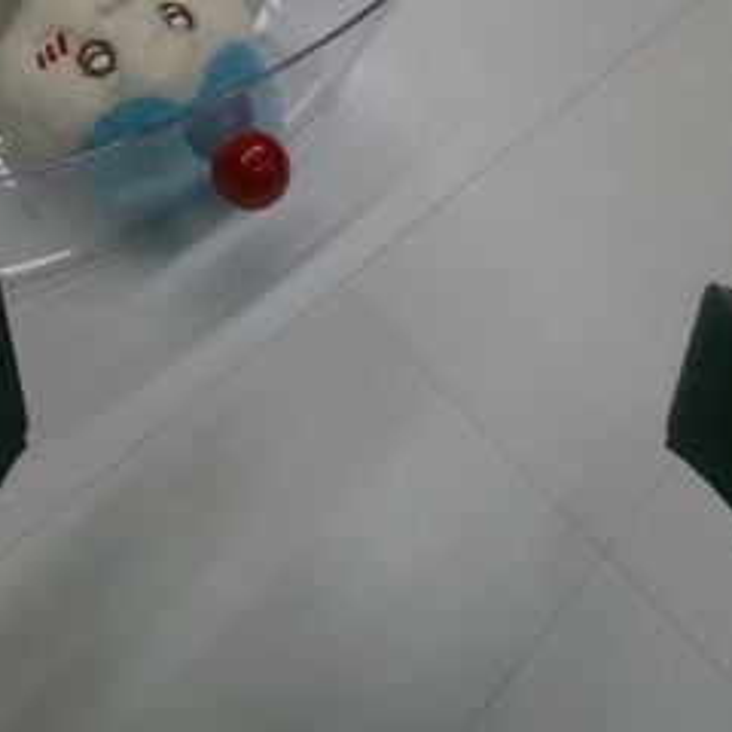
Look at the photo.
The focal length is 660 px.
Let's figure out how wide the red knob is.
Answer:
0.6 in
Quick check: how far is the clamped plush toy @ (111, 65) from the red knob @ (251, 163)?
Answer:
1.4 in
